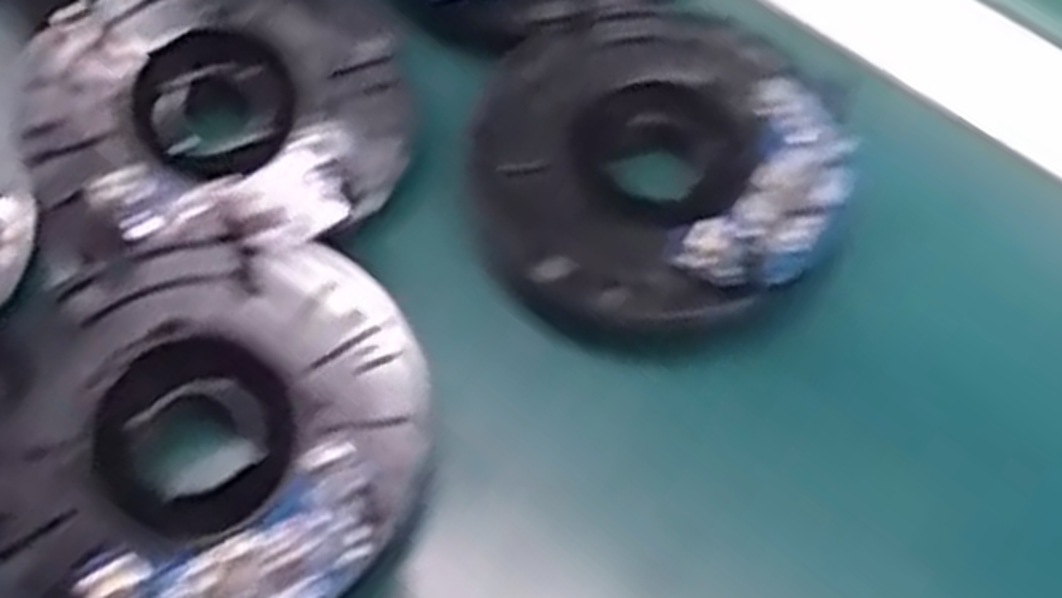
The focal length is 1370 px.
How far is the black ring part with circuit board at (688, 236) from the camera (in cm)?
37.2
